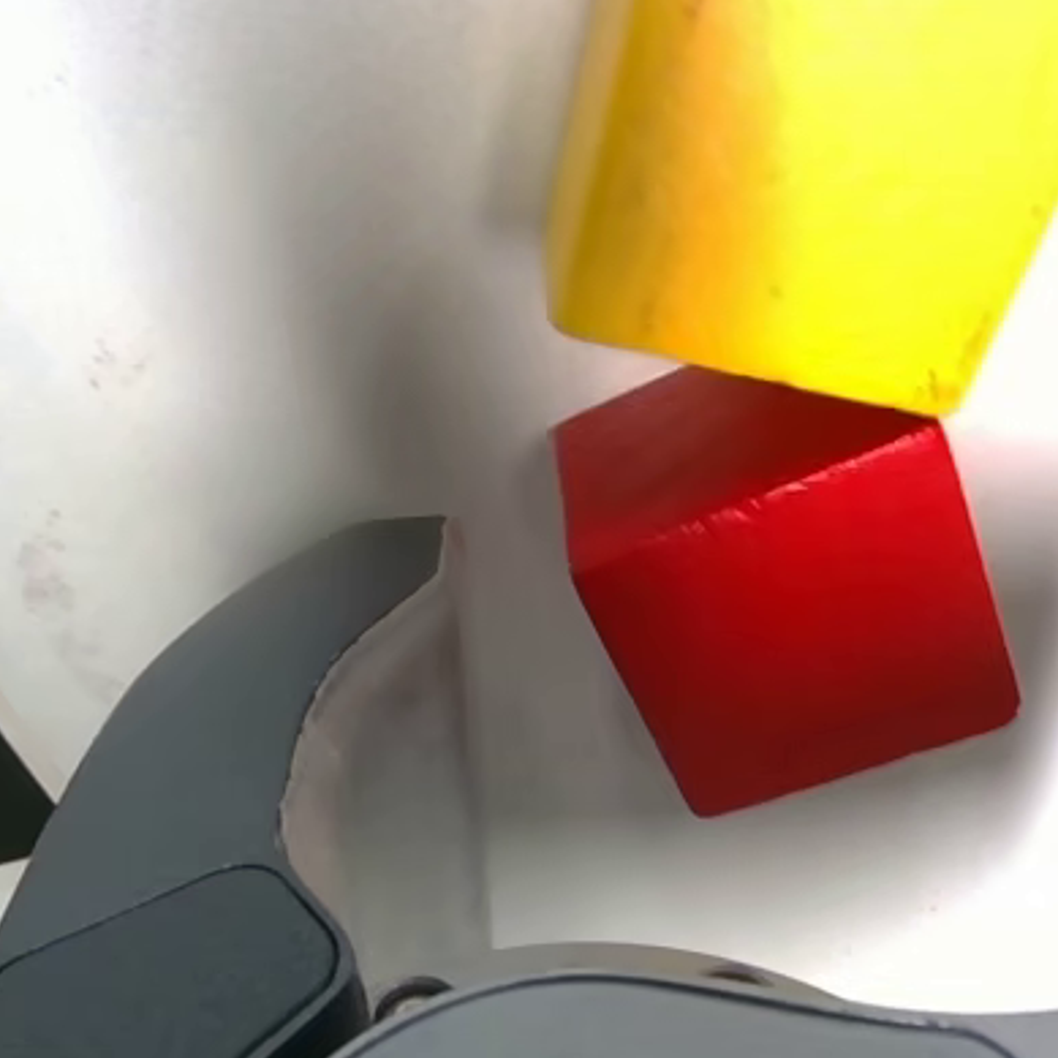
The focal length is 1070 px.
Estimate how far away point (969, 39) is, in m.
0.083
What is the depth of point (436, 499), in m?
0.153
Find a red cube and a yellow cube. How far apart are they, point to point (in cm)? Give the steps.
Red cube: pixel (776, 569), depth ≈ 11.1 cm
Yellow cube: pixel (814, 178), depth ≈ 8.9 cm
Difference in the image plane ≈ 3.2 cm
Depth difference = 11.1 - 8.9 = 2.2 cm
Straight-line distance = √(difference in the image plane² + depth difference²) = √(3.2² + 2.2²) = 3.9 cm
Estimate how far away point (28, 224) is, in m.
0.134
